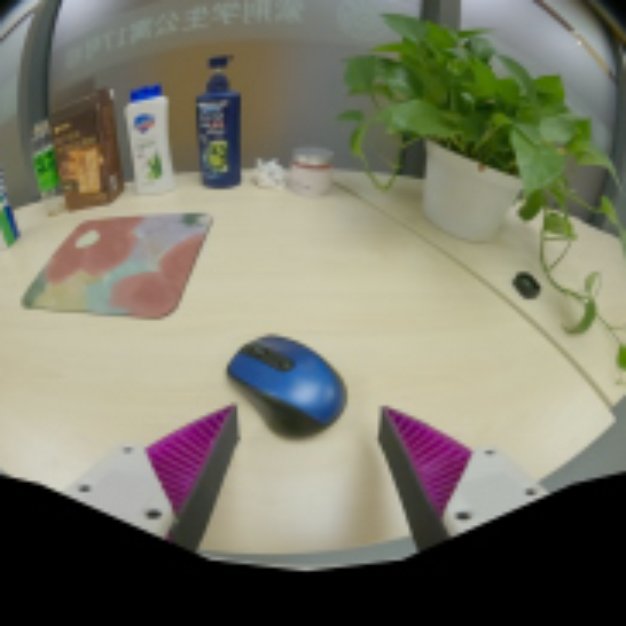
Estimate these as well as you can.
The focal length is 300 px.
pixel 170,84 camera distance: 0.453 meters
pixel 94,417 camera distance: 0.185 meters
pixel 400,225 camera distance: 0.435 meters
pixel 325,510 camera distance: 0.166 meters
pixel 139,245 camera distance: 0.343 meters
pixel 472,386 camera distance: 0.242 meters
